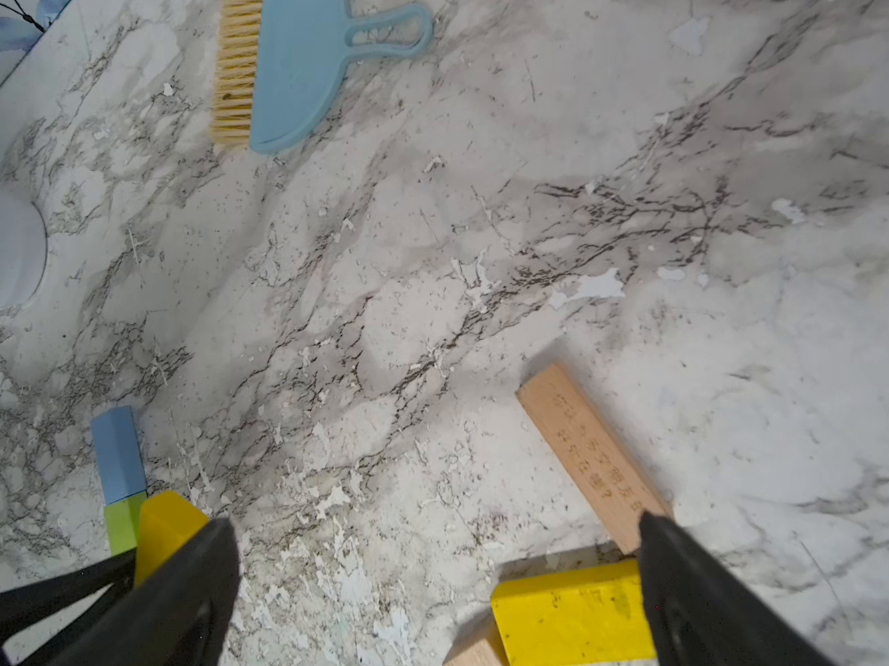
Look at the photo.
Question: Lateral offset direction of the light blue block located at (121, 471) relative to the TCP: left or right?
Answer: left

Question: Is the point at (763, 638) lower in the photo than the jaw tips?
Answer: yes

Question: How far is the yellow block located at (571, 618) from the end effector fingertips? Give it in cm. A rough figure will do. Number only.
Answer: 14

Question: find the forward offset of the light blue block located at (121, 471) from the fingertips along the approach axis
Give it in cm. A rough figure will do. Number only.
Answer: 17

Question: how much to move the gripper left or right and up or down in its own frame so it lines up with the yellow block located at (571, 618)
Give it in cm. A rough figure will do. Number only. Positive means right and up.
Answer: [6, -12]

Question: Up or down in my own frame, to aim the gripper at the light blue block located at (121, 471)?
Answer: down

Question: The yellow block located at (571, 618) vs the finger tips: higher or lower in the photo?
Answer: lower

